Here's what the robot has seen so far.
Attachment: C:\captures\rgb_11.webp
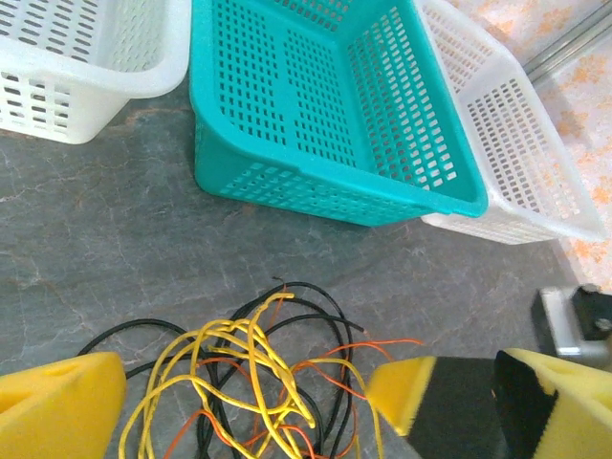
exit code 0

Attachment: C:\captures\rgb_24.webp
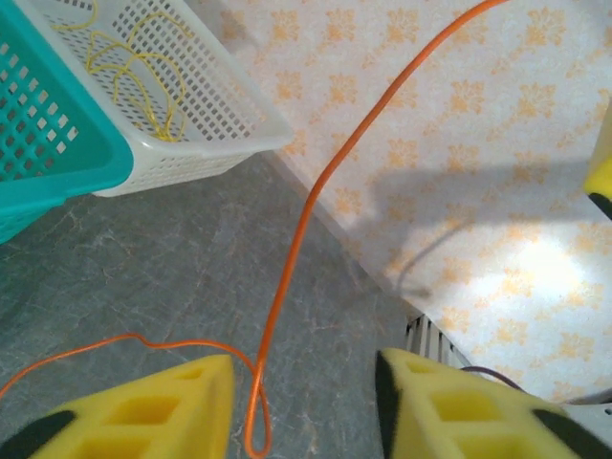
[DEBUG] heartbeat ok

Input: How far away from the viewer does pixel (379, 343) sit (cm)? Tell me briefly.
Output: 51.4 cm from the camera.
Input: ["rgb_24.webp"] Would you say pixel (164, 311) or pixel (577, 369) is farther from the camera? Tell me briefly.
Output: My answer is pixel (577, 369).
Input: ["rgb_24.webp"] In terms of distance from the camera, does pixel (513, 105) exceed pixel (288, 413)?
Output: yep
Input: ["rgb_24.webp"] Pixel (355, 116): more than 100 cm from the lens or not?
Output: nope
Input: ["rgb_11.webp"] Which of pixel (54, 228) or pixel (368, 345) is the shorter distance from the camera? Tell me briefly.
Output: Pixel (54, 228) is nearer.
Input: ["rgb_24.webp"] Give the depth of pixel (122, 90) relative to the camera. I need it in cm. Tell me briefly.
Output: 45.2 cm or so.
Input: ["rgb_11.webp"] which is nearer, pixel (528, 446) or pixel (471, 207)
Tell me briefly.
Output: It looks like pixel (528, 446) is nearer.
